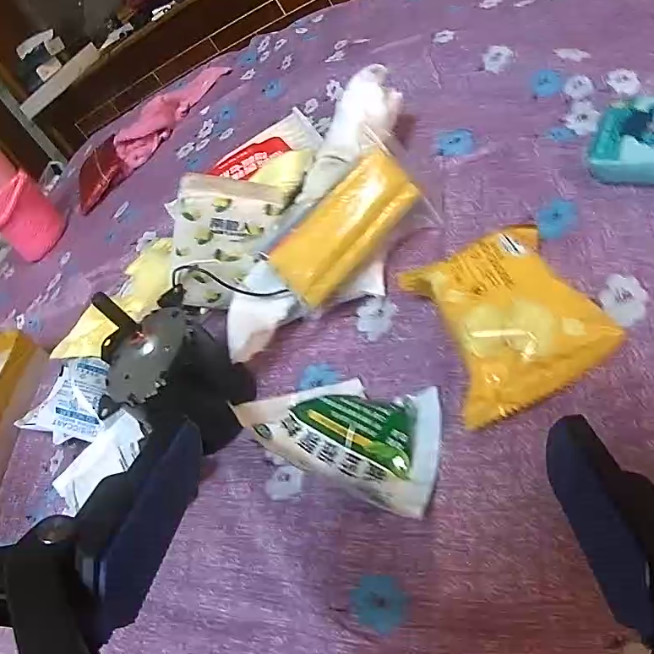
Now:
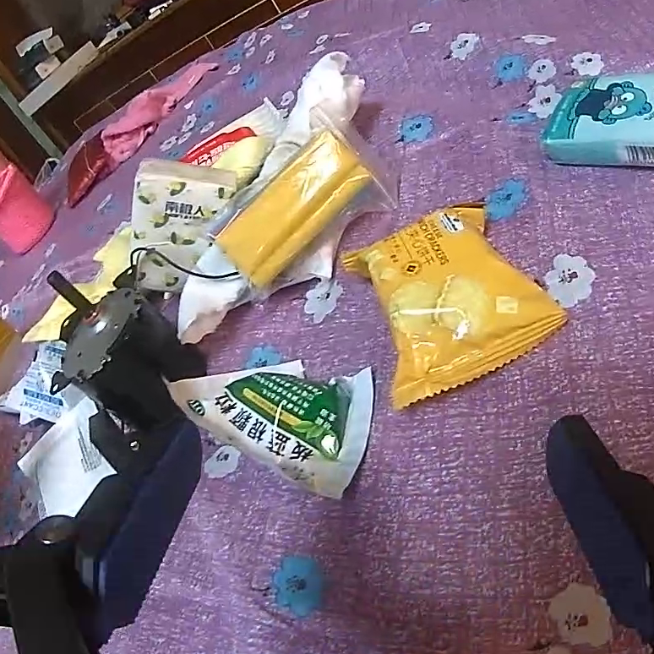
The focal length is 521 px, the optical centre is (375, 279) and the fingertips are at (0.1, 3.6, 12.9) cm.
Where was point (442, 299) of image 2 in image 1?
[510, 321]
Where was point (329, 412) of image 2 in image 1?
[400, 433]
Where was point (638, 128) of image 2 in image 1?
out of view
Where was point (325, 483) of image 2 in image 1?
[403, 503]
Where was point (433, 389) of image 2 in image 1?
[505, 408]
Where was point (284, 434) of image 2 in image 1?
[355, 456]
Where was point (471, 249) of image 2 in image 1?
[534, 271]
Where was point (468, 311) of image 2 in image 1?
[536, 333]
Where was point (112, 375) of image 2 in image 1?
[164, 398]
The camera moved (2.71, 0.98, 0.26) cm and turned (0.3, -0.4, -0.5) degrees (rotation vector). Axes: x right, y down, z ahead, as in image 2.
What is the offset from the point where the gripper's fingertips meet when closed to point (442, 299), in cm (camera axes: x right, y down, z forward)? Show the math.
In image 1: (510, 321)
Lens distortion: small
With the camera's turn undone = (510, 321) rotated by (-0.3, 0.4, 0.5) degrees = (514, 325)
Parallax in x = 514 - 442 = 72 px
Pixels from centre = 514 - 375 = 139 px
Depth = (focal length * move right - pixels from centre * move ahead) / parallax = (521 * 2.71 - 139 * 0.26) / 72 = (1411.91 - 36.14) / 72 = 1375.77 / 72 = 19.1 cm
Right of the camera = (x - centre x) * depth / focal length = (442 - 375) * 19.1 / 521 = 2.5 cm
Down from the camera = (y - centre y) * depth / focal length = (299 - 279) * 19.1 / 521 = 0.7 cm
Offset = (right, down, depth) - fingertips = (2.5, 0.7, 19.1) - (0.1, 3.6, 12.9) = (2.4, -2.9, 6.2) cm
Would closing now pinch that exact spot? no
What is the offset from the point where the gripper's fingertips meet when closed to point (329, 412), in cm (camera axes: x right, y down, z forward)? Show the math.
In image 1: (400, 433)
Lens distortion: small
With the camera's turn undone = (400, 433) rotated by (-0.3, 0.4, 0.5) degrees = (402, 436)
Parallax in x = 402 - 329 = 73 px
Pixels from centre = 402 - 375 = 27 px
Depth = (focal length * move right - pixels from centre * move ahead) / parallax = (521 * 2.71 - 27 * 0.26) / 73 = (1411.91 - 7.02) / 73 = 1404.89 / 73 = 19.2 cm
Right of the camera ~ -1.7 cm
Down from the camera ~ 5.1 cm
Offset = (right, down, depth) - fingertips = (-1.7, 5.1, 19.2) - (0.1, 3.6, 12.9) = (-1.8, 1.5, 6.3) cm
Would closing now pinch that exact spot? no
